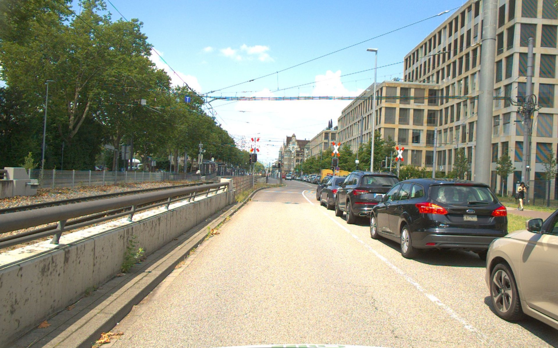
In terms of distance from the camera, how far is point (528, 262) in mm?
4726

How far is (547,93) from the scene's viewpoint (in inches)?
2450

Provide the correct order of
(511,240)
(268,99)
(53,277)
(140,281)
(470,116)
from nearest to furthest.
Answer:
(53,277) < (511,240) < (140,281) < (268,99) < (470,116)

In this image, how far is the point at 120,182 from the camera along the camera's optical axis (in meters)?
36.0

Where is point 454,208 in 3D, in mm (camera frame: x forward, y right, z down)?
(8212, 3000, 621)

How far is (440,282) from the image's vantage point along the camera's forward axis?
692 centimetres

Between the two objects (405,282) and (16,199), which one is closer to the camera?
(405,282)

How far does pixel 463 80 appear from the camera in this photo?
78.2 metres

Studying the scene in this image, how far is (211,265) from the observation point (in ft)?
24.9

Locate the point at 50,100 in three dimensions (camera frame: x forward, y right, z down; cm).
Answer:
(4536, -2256, -649)

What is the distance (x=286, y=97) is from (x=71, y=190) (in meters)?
15.0

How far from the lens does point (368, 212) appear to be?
1430 centimetres

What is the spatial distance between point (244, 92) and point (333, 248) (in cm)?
2455

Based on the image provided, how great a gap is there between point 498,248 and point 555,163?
215 ft

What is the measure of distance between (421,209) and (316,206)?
48.2ft

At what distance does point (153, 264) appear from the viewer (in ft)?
22.7

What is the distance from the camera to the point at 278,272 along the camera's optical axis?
7166mm

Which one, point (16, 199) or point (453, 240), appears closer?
point (453, 240)

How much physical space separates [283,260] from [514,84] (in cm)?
6282

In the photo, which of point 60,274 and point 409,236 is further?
point 409,236

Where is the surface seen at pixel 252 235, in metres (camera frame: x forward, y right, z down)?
(11.16, -0.74, 1.46)

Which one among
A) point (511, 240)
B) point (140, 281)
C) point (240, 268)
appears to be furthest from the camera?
point (240, 268)

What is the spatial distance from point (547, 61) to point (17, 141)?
62.6m
